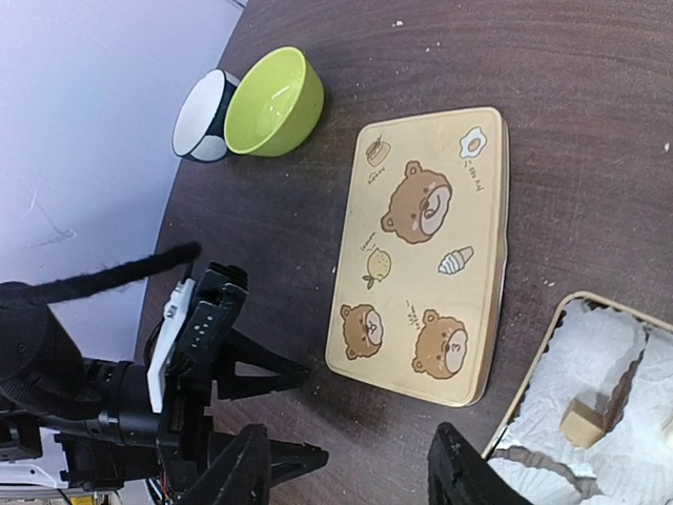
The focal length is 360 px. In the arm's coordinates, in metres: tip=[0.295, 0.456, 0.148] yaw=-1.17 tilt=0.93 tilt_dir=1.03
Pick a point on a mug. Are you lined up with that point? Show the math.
Mug: at (200, 125)
Where the gripper would land if it went straight down: (477, 392)
Offset right in the picture ≈ -0.240 m
Offset up in the picture ≈ 0.258 m
Picture right, in the arm's axes = (cos(yaw), sin(yaw)) = (cos(-1.17), sin(-1.17)) = (0.390, -0.921)
Picture up, in the arm's axes = (-sin(yaw), cos(yaw)) = (0.921, 0.390)
Move = offset right × picture right + offset up × picture up = -0.240 × (0.390, -0.921) + 0.258 × (0.921, 0.390) = (0.144, 0.322) m
Target = tip + move = (0.295, 0.456) + (0.144, 0.322) = (0.439, 0.778) m
Length of the move = √(0.144² + 0.322²) = 0.353 m
Lined up (within 0.02 m)? 0.353 ≥ 0.02, so no
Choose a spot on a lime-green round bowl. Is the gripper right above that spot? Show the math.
Lime-green round bowl: at (274, 110)
Where the gripper would land if it went straight down: (477, 392)
Offset right in the picture ≈ -0.175 m
Offset up in the picture ≈ 0.269 m
Picture right, in the arm's axes = (cos(yaw), sin(yaw)) = (cos(-1.17), sin(-1.17)) = (0.390, -0.921)
Picture up, in the arm's axes = (-sin(yaw), cos(yaw)) = (0.921, 0.390)
Move = offset right × picture right + offset up × picture up = -0.175 × (0.390, -0.921) + 0.269 × (0.921, 0.390) = (0.179, 0.266) m
Target = tip + move = (0.295, 0.456) + (0.179, 0.266) = (0.474, 0.722) m
Length of the move = √(0.179² + 0.266²) = 0.321 m
Lined up (within 0.02 m)? 0.321 ≥ 0.02, so no
